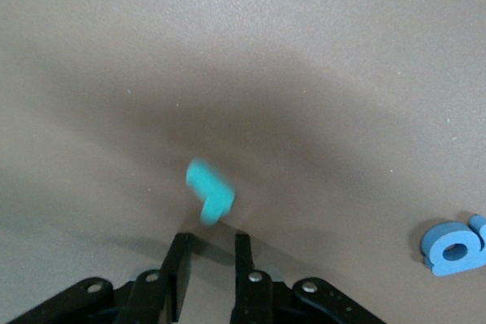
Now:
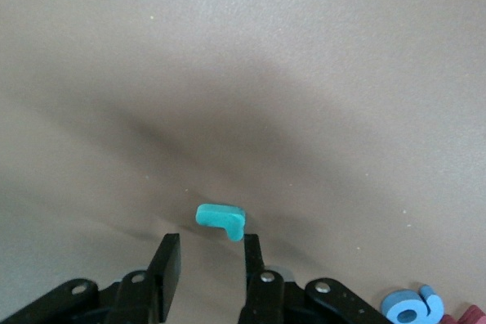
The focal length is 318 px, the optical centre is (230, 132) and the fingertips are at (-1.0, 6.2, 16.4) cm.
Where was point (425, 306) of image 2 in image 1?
[477, 238]
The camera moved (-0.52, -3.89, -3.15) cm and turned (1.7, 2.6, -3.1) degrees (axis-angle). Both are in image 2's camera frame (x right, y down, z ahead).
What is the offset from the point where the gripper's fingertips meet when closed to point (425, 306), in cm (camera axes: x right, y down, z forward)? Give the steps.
Match in image 1: (477, 238)
Lens distortion: small
Without the rotation = (477, 238) rotated by (-1.7, -2.6, 3.1) degrees = (451, 257)
Disparity in y = 257 - 306 = -49 px
Pixels from centre = 257 - 132 = 125 px
Depth = (focal length * move down - pixels from centre * move ahead) / disparity = (318 * (-3.89) - 125 * (-3.15)) / (-49) = (-1237.02 - (-393.75)) / (-49) = -843.27 / (-49) = 17.2 cm
Right of the camera ≈ 10.6 cm
Down from the camera ≈ 9.5 cm
From the fingertips = (right, down, depth) - fingertips = (10.6, 9.5, 17.2) - (-1.0, 6.2, 16.4) = (11.6, 3.3, 0.8) cm
Between the fingers? no
